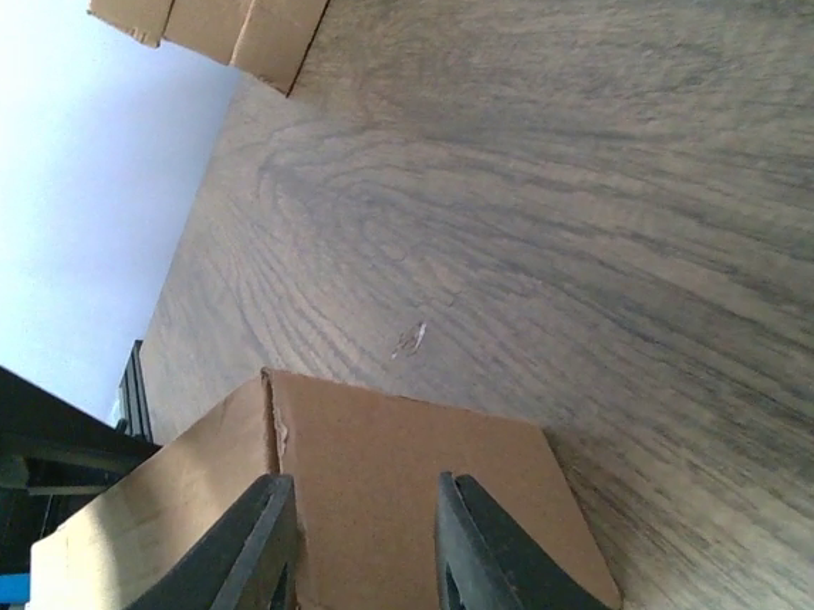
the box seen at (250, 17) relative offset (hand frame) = left by 8.7 centimeters / up by 9.2 centimeters / forward by 39.7 centimeters
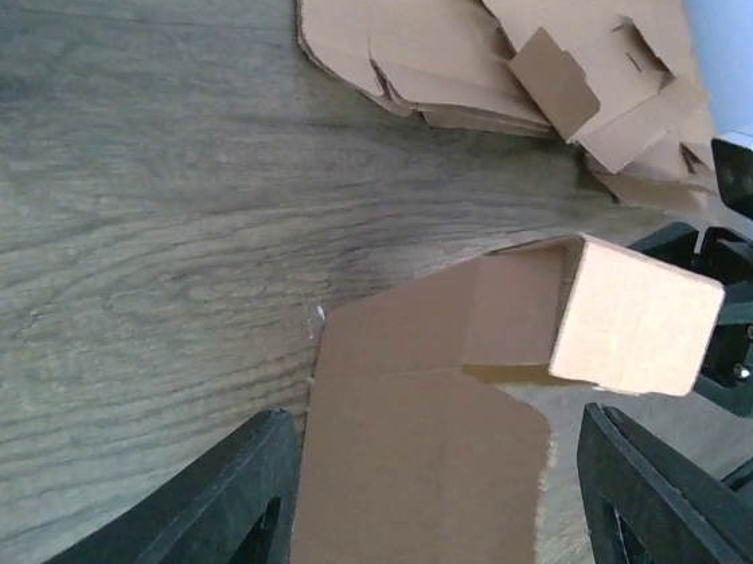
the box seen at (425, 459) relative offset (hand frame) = left by 0.5 centimeters / down by 9.7 centimeters / forward by 8.6 centimeters
